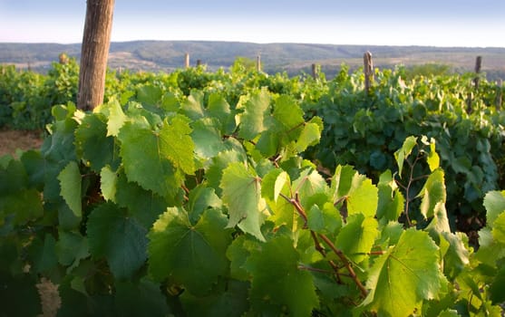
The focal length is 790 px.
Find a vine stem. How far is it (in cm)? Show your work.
Pixel: (329, 244)
Opposite edges: (281, 193), (365, 296)
Apparent span = √((365 − 281)² + (296 − 193)²) = 133 px
True span ≈ 20.1 cm
Distance from the camera = focal length × true span ÷ apparent span = 790 × 20.1 ÷ 133 = 119.4 cm
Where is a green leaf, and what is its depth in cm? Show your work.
Pixel: (189, 249)
Opposite edges: (150, 240), (227, 259)
Apparent span = √((227 − 150)² + (259 − 240)²) = 79 px
True span ≈ 12.5 cm
Distance from the camera = focal length × true span ÷ apparent span = 790 × 12.5 ÷ 79 = 125.0 cm
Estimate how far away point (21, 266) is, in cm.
137.6
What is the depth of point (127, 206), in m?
1.29
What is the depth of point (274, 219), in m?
1.22
